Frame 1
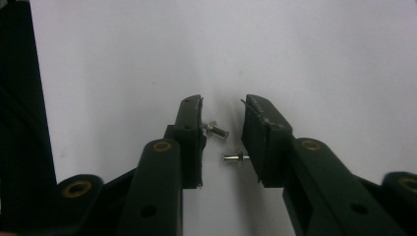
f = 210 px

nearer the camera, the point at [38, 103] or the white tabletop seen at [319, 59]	the white tabletop seen at [319, 59]
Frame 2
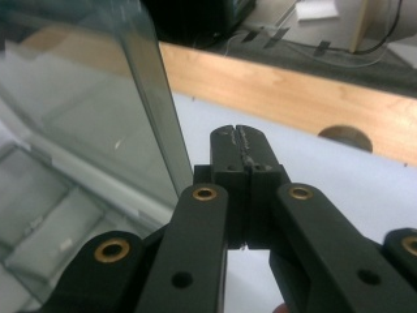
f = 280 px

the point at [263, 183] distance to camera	84mm
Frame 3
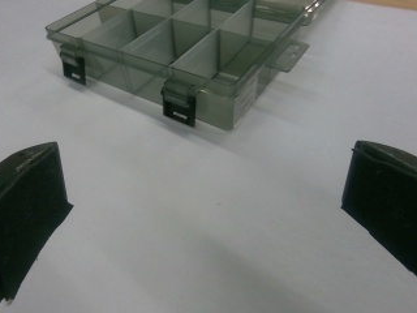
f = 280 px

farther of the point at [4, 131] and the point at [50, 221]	the point at [4, 131]
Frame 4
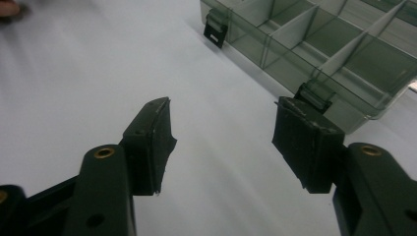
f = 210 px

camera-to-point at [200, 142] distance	178mm
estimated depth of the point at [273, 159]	167mm
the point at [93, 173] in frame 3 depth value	189mm
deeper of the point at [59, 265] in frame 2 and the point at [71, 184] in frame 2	the point at [71, 184] in frame 2
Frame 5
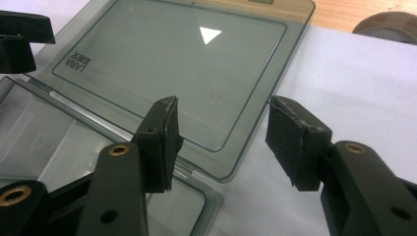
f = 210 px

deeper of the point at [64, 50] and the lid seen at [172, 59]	the point at [64, 50]
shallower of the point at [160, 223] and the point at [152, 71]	the point at [160, 223]
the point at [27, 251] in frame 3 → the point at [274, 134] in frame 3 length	173mm
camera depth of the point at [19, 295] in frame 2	204mm
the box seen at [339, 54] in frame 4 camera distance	166mm
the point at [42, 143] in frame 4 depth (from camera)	186mm
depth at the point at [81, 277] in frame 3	144mm
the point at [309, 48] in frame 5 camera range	147mm
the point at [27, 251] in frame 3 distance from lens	66mm
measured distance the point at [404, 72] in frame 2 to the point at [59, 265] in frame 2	1539mm
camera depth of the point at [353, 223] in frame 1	45mm
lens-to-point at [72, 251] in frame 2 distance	216mm
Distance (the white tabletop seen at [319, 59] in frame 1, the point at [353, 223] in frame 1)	95mm
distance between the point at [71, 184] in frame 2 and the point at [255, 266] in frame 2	172mm
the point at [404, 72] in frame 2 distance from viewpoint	1272mm
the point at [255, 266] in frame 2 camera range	190mm
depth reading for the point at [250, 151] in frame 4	172mm
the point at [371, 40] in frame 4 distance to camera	174mm
